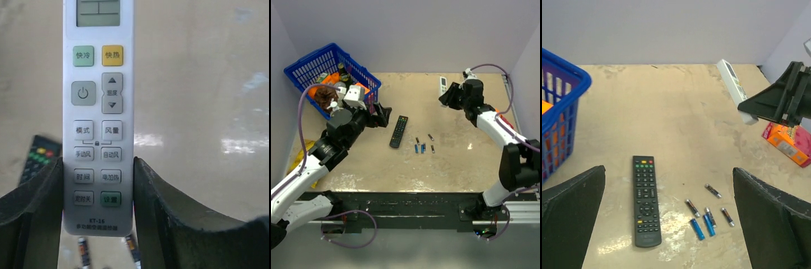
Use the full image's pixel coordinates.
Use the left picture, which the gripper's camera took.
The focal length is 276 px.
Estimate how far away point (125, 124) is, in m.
0.130
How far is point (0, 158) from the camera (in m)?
0.429
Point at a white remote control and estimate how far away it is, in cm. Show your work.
Position in the image: (98, 84)
Endpoints: (63, 98), (134, 98)
Size in the image = 134 − 63 = 71 px
Physical size ≈ 3.4 cm
Distance = focal length × physical size ÷ size in the image = 276 × 3.4 ÷ 71 = 13.2 cm
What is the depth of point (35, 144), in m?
0.373
